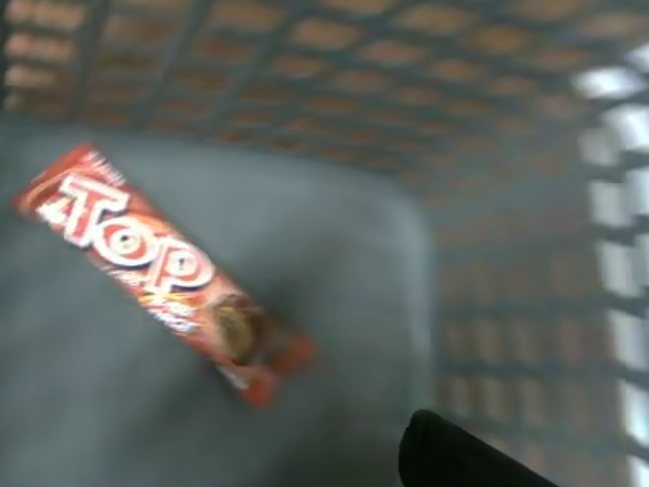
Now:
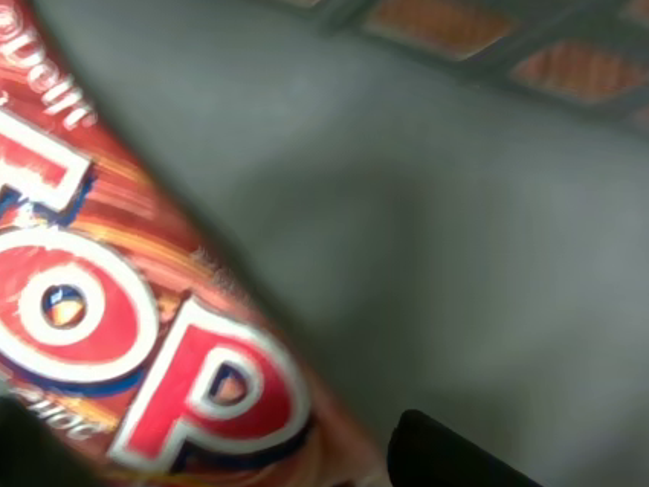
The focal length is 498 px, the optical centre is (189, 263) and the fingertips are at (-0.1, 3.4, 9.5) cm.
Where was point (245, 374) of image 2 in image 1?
[190, 260]
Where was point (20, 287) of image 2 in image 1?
[111, 237]
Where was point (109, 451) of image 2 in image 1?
[145, 287]
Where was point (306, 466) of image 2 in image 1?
[216, 289]
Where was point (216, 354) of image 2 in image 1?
[179, 254]
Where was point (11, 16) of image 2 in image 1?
[97, 153]
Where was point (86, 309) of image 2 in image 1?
[133, 242]
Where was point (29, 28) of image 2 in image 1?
[103, 156]
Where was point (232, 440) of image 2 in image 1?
[188, 281]
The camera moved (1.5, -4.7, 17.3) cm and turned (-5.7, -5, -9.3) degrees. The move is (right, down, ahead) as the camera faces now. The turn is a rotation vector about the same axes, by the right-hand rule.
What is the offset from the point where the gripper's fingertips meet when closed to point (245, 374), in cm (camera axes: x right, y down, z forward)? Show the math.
Match in image 1: (190, 260)
Lens distortion: small
Without the rotation = (190, 260) rotated by (5.7, 5, 9.3) degrees = (238, 214)
Shift in y = 214 - 374 = -160 px
Pixels from centre = 214 - 263 = -49 px
Depth = (focal length * move down - pixels from centre * move ahead) / shift = (498 * (-4.7) - (-49) * 17.3) / (-160) = (-2340.6 - (-847.7)) / (-160) = -1492.9 / (-160) = 9.3 cm
Right of the camera = (x - centre x) * depth / focal length = (245 - 189) * 9.3 / 498 = 1.0 cm
Down from the camera = (y - centre y) * depth / focal length = (374 - 263) * 9.3 / 498 = 2.1 cm
From the fingertips = (right, down, depth) - fingertips = (1.0, 2.1, 9.3) - (-0.1, 3.4, 9.5) = (1.1, -1.3, -0.2) cm
If I closed now, would that point be between the fingertips? maybe
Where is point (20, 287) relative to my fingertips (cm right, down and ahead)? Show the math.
Match in image 1: (111, 237)
Lens distortion: small
Without the rotation = (111, 237) rotated by (5.7, 5, 9.3) degrees = (163, 179)
Shift in x = 163 - 20 = 143 px
Pixels from centre = 163 - 189 = -26 px
Depth = (focal length * move right - pixels from centre * move ahead) / shift = (498 * 1.5 - (-26) * 17.3) / 143 = (747 - (-449.8)) / 143 = 1196.8 / 143 = 8.4 cm
Right of the camera = (x - centre x) * depth / focal length = (20 - 189) * 8.4 / 498 = -2.9 cm
Down from the camera = (y - centre y) * depth / focal length = (287 - 263) * 8.4 / 498 = 0.4 cm
From the fingertips = (right, down, depth) - fingertips = (-2.9, 0.4, 8.4) - (-0.1, 3.4, 9.5) = (-2.8, -3.0, -1.1) cm
If I closed now, would that point be between the fingertips? no
